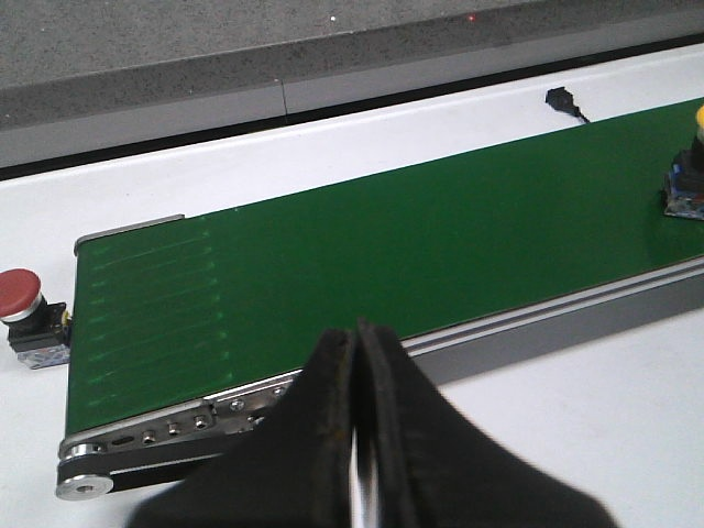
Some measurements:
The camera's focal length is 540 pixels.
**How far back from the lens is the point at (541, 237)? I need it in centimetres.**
From where the picture was taken, the point at (541, 237) is about 37.7 centimetres away.

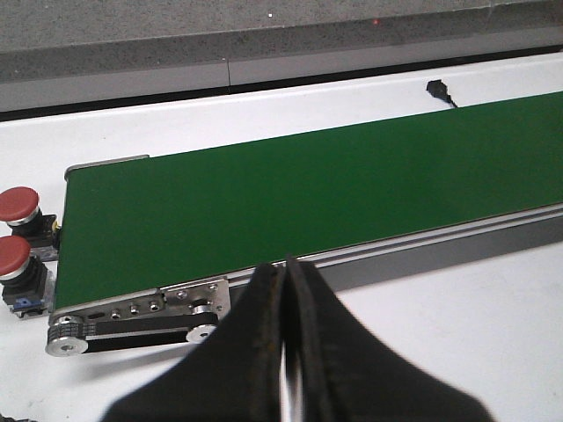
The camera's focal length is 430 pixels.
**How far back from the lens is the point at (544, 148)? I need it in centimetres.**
From where the picture was taken, the point at (544, 148) is about 45.7 centimetres away.

